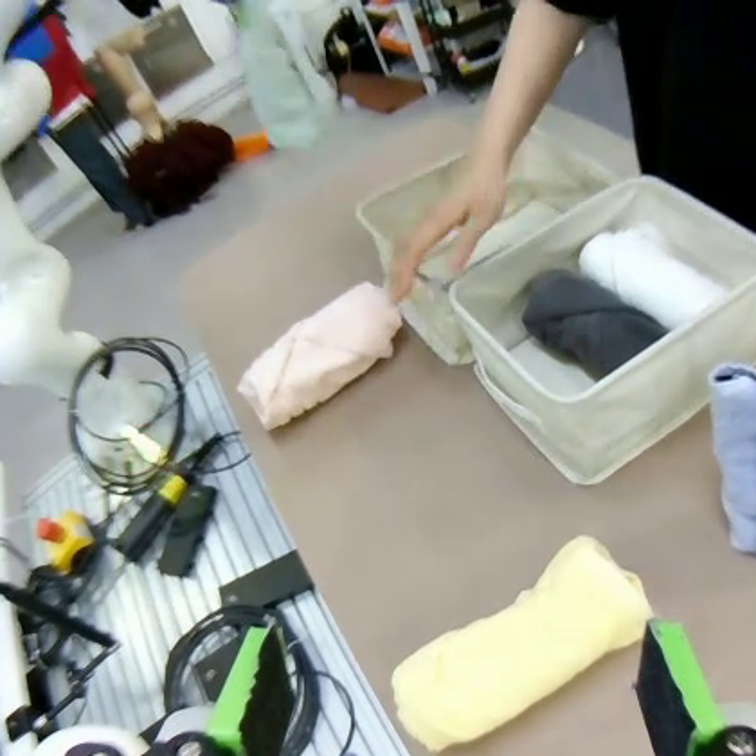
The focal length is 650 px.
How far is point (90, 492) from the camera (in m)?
1.052
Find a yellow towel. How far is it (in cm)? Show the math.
Position in the image: (463, 684)
Edge pixels: (409, 730), (628, 573)
Size in the image = √((628 - 409)² + (730 - 573)²) = 269 px
Real size ≈ 22.5 cm
Distance from the camera = focal length × real size / size in the image = 650 × 22.5 / 269 = 54.4 cm
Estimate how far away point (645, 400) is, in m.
0.591
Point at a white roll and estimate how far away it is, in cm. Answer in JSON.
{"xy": [632, 261], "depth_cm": 69.8}
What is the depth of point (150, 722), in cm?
77.8
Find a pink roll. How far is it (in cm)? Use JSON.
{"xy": [332, 346], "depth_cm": 76.3}
